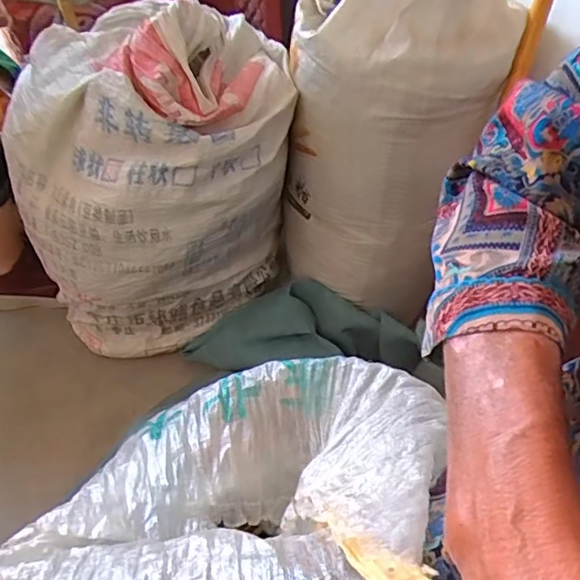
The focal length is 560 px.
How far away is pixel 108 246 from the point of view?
740mm

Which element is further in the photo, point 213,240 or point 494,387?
point 213,240

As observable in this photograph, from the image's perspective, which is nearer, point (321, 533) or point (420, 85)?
point (321, 533)

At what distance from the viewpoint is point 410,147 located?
0.71m

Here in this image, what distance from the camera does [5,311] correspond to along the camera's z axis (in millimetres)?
1166

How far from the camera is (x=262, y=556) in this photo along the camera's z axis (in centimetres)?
31.5

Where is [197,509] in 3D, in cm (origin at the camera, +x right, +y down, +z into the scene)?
(-8.2, 19.4, 48.6)

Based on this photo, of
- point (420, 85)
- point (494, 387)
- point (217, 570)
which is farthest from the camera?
point (420, 85)

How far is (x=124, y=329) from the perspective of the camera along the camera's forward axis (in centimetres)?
98.1

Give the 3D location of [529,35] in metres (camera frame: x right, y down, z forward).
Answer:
(0.277, -0.294, 0.652)

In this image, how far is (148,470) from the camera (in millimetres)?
505

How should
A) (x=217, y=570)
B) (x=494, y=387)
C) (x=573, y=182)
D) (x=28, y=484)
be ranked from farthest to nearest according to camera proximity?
(x=28, y=484) → (x=217, y=570) → (x=573, y=182) → (x=494, y=387)

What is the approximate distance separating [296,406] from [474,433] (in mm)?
330

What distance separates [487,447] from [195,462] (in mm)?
357

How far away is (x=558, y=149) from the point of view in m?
0.27

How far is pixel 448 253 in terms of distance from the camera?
292 mm

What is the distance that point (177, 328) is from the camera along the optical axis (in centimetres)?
102.2

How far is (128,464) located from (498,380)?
38.6 cm

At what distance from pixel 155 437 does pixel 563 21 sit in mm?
647

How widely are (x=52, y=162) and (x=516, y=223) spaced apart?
65.0 cm

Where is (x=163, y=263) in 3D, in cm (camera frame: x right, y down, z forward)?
(-17.8, -3.7, 78.4)

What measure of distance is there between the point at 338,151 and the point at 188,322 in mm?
436

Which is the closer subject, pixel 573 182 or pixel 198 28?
pixel 573 182
